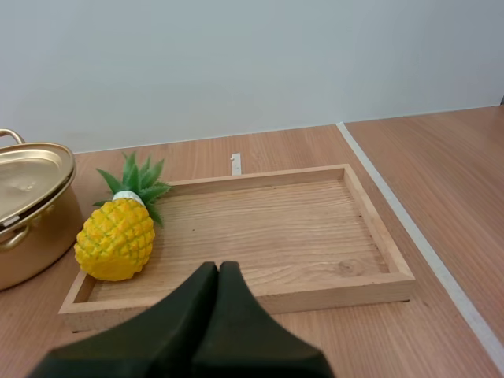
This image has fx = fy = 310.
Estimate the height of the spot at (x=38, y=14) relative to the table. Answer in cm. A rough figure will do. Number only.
19
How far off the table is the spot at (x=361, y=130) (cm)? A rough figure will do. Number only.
0
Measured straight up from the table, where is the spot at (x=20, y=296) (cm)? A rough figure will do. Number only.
0
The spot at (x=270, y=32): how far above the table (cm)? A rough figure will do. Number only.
14
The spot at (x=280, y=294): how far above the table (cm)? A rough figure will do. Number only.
2
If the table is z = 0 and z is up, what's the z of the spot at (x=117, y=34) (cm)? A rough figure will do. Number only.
16
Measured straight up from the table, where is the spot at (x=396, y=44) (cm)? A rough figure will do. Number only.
11
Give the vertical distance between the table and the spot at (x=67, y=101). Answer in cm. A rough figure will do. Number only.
8
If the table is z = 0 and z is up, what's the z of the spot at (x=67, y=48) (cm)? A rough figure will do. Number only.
15
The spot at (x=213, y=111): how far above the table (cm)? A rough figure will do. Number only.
4
